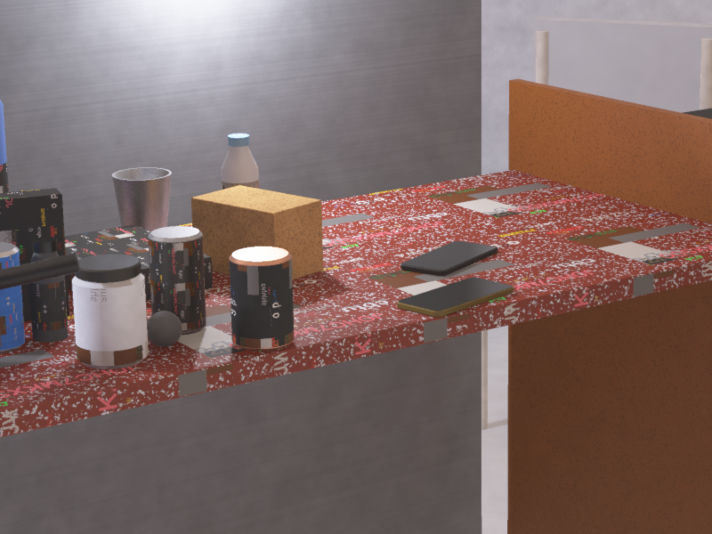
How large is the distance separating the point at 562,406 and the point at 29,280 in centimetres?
128.8

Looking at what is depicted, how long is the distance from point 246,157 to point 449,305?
18.15 inches

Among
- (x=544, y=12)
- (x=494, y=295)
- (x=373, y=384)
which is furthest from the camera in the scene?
(x=544, y=12)

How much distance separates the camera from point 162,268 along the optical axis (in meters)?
2.267

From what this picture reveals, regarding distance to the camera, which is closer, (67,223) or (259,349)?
(259,349)

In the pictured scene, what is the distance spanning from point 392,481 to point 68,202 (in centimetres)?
82.9

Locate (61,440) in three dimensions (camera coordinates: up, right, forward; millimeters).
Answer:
(-268, -456, 2924)

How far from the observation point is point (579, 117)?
299.2 centimetres

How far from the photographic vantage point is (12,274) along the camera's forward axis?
6.864ft

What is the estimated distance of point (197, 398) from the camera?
304.5cm

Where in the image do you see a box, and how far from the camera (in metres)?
(260, 226), 2.492 metres

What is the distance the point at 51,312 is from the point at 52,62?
635 mm

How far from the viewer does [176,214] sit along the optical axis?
2953mm

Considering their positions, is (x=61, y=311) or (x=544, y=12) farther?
(x=544, y=12)

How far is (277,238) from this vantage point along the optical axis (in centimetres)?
248.4

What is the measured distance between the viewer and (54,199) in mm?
2333

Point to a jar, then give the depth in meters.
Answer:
(109,311), 2.143 meters

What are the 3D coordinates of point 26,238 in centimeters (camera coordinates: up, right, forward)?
(3.5, -40.8, 233.3)

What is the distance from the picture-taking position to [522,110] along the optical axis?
122.53 inches
